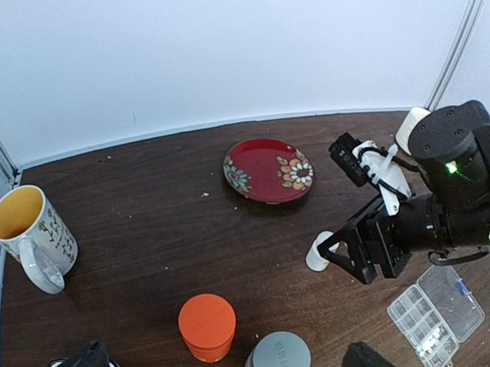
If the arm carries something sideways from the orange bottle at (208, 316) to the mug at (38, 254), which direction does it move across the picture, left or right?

left

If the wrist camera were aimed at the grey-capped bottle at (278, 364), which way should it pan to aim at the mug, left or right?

left

